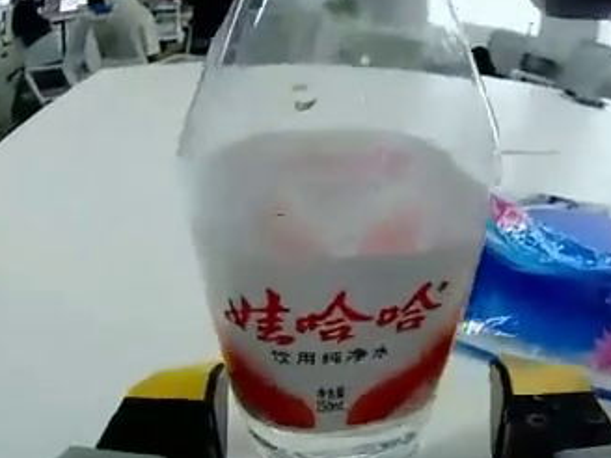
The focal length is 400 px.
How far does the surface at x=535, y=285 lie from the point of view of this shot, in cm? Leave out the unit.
17.6

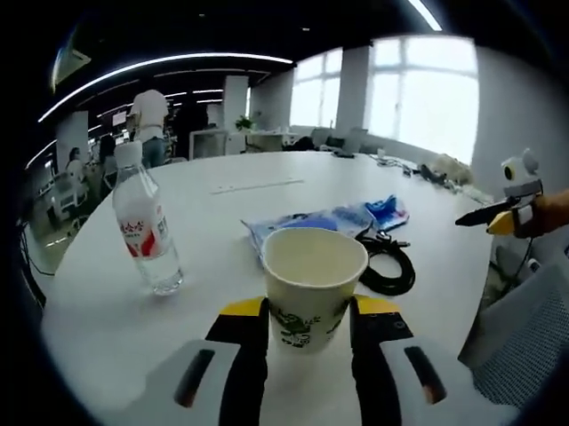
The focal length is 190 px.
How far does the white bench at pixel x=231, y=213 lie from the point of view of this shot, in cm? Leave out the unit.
37.8

